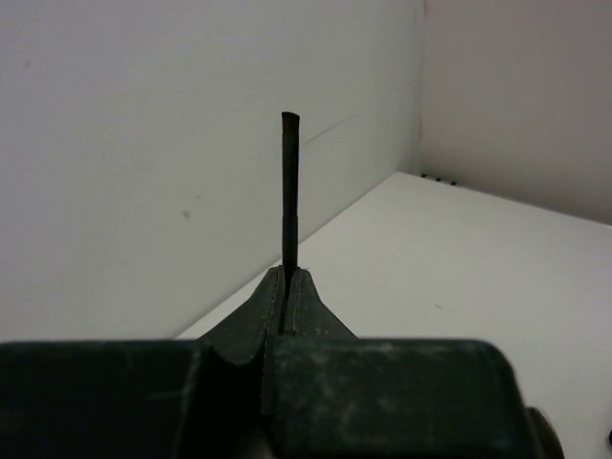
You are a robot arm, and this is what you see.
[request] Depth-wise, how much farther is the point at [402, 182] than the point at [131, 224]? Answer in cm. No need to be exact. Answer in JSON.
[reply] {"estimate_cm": 32}
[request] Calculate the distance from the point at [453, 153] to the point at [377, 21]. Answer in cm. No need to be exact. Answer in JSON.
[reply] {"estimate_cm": 29}
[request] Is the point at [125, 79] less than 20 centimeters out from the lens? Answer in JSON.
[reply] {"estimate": false}
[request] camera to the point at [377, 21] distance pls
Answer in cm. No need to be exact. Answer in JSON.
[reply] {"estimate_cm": 53}
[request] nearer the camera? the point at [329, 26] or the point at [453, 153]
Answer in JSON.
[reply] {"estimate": "point at [329, 26]"}
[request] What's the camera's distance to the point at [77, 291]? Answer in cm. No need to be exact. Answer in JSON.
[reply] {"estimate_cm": 34}
